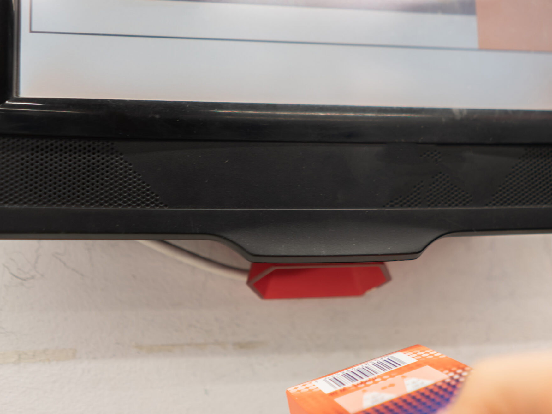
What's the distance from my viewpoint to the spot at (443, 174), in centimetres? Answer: Seen from the camera, the spot at (443, 174) lies at a depth of 27 cm.
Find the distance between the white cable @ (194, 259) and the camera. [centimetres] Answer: Along the camera's viewing axis, the white cable @ (194, 259) is 30 cm out.
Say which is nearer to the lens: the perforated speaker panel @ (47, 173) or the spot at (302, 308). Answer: Of the two, the perforated speaker panel @ (47, 173) and the spot at (302, 308), the one nearest the camera is the perforated speaker panel @ (47, 173).
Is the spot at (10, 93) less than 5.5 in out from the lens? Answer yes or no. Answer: no
